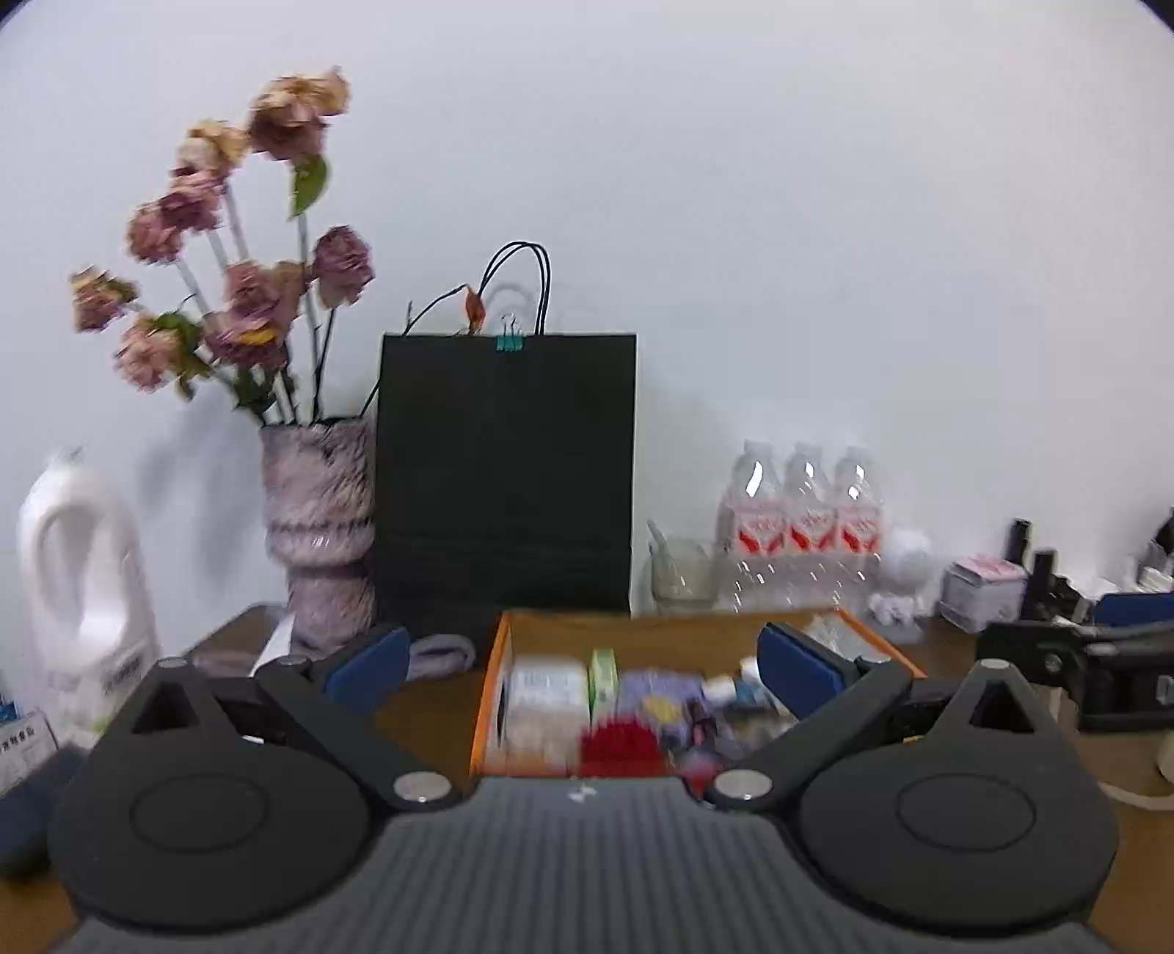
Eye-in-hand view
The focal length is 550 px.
direction to move the black paper bag at column 507, row 470 to reach the mottled vase, left or right: left
camera-frame move from the mottled vase at column 320, row 514 to the orange-edged cardboard box at column 490, row 690: 0.203 m to the right, 0.111 m down and 0.157 m back
the on-screen vertical direction for getting the orange-edged cardboard box at column 490, row 690 to the black paper bag at column 507, row 470 is up
